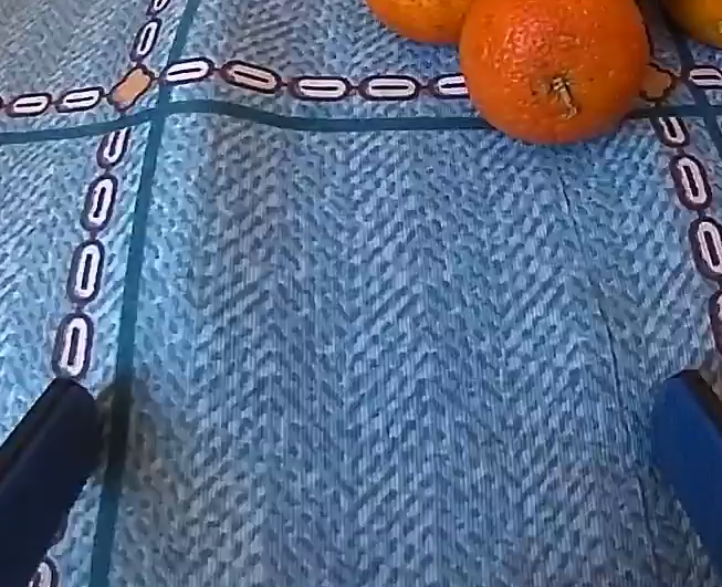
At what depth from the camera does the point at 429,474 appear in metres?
0.112

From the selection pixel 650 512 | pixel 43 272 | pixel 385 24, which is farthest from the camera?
pixel 385 24

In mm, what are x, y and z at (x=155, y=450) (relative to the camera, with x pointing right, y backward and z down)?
(-36, -114, 28)

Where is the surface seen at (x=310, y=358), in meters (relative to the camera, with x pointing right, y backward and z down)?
(-0.009, -0.121, 0.012)

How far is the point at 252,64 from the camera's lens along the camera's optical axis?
15.2 cm

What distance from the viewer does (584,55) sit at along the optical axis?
0.116 m

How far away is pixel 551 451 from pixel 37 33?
170 mm

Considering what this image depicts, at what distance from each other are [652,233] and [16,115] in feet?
0.503

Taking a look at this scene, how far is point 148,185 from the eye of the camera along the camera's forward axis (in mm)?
137

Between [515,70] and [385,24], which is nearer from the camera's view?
[515,70]

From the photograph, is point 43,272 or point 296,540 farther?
point 43,272

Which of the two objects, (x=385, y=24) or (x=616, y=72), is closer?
(x=616, y=72)

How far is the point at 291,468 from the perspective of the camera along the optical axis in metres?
0.112

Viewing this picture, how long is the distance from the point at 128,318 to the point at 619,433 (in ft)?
0.303

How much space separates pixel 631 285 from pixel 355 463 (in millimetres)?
62

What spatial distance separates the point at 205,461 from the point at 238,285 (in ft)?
0.111

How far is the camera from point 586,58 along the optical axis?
0.116 metres

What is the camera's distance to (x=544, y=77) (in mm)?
119

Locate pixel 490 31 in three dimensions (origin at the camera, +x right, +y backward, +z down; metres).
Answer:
(0.025, -0.120, -0.049)

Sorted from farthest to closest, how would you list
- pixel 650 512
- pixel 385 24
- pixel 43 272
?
1. pixel 385 24
2. pixel 43 272
3. pixel 650 512

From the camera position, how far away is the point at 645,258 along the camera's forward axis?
12.6cm

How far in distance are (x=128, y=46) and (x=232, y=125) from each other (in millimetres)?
45

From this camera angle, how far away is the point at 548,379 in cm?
11.8
